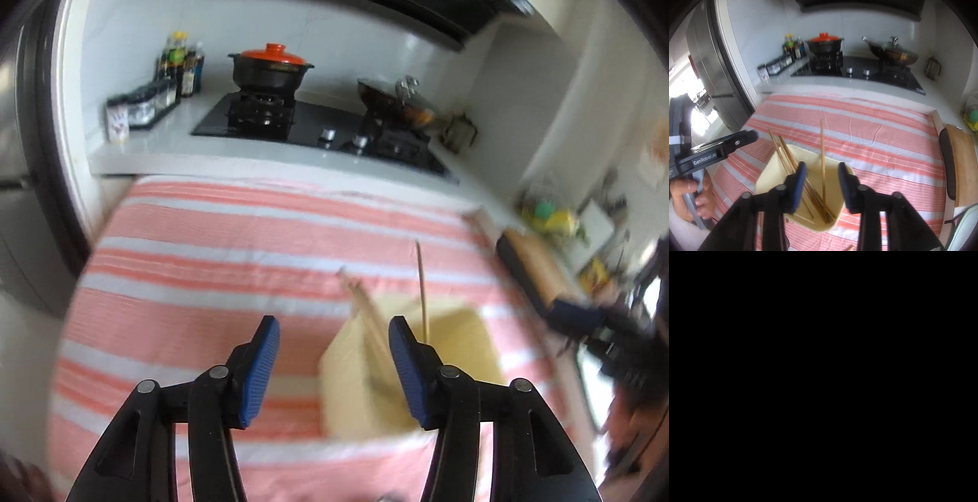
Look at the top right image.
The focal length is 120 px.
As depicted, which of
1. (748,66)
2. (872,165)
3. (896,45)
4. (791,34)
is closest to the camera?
(872,165)

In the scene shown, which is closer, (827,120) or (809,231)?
(809,231)

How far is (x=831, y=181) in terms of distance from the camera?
0.249 m

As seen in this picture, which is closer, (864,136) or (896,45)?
(864,136)

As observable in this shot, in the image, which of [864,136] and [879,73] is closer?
[864,136]

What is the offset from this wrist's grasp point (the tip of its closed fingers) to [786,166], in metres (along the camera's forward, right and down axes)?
(0.102, -0.074, 0.030)

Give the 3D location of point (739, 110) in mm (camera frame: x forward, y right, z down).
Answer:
(847, -721, -198)

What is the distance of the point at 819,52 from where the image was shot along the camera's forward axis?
59.6 cm

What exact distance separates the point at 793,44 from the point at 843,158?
3.107ft

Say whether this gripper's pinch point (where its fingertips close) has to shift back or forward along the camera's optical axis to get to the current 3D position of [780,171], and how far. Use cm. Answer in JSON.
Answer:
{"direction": "forward", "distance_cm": 11.0}

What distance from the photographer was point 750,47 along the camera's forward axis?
1.637ft

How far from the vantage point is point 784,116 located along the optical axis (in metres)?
0.478

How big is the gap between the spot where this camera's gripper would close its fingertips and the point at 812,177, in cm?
14.4

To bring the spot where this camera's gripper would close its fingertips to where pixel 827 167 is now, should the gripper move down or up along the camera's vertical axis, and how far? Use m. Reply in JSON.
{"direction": "down", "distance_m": 0.028}

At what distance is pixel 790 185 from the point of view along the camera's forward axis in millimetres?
87

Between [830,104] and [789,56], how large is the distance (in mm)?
601

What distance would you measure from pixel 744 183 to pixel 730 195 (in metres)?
0.087

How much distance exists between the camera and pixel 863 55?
2.493 ft

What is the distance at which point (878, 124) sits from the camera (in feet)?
1.280

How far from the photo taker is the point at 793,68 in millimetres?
716

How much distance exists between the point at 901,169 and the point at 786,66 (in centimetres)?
90.2

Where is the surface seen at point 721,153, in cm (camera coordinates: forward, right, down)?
(11.9, -13.7, 2.8)

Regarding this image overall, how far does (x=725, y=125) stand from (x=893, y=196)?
2.269 metres

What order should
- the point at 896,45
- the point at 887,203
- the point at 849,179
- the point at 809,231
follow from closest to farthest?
the point at 887,203 < the point at 849,179 < the point at 809,231 < the point at 896,45

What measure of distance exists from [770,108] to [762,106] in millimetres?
69

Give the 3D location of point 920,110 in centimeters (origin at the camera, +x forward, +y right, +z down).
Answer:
(38.5, 43.8, -10.4)

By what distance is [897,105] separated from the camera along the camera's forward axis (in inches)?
16.88
